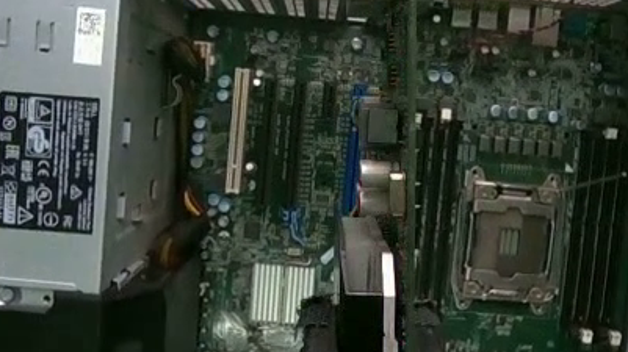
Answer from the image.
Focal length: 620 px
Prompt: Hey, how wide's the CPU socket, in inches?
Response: 2.9 inches

